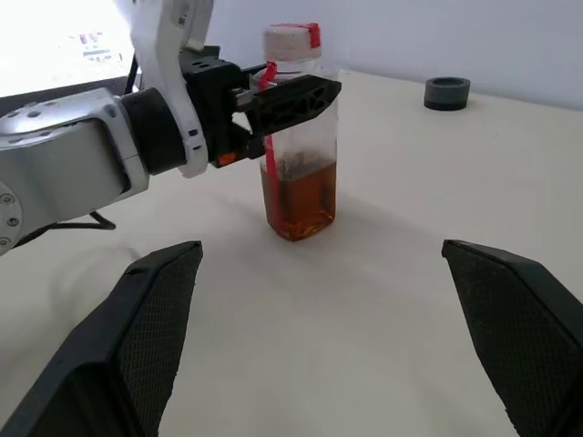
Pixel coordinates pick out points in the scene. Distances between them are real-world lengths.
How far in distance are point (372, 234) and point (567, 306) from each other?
0.737 ft

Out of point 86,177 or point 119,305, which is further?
point 86,177

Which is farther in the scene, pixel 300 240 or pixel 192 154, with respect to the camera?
pixel 300 240

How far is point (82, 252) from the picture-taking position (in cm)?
30.5

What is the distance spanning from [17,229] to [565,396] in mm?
211

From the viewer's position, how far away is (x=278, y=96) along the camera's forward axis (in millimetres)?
202

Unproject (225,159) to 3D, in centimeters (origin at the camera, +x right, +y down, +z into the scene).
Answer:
(-3.9, -3.8, 22.9)

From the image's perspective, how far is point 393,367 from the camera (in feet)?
0.622

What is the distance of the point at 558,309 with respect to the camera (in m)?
0.064

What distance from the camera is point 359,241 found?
283 millimetres

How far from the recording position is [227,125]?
0.215 m

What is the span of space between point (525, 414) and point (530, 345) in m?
0.014

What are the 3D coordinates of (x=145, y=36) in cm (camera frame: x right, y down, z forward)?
(-7.2, -9.3, 18.1)

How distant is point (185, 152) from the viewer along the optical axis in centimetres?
20.9

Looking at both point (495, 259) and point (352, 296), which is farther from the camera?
point (352, 296)

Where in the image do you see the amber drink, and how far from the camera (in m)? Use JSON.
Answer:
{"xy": [299, 198], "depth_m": 0.275}

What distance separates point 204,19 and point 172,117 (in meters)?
0.080

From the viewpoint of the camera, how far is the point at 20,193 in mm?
167

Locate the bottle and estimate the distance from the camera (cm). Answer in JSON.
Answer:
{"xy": [299, 137], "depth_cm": 24.3}
